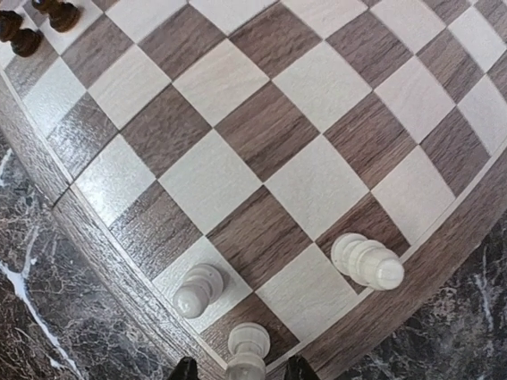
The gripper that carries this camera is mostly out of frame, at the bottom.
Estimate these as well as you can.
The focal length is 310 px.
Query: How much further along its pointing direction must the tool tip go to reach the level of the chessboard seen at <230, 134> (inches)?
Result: 2.3 inches ahead.
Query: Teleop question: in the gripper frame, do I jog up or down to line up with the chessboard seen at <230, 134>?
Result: It's up.
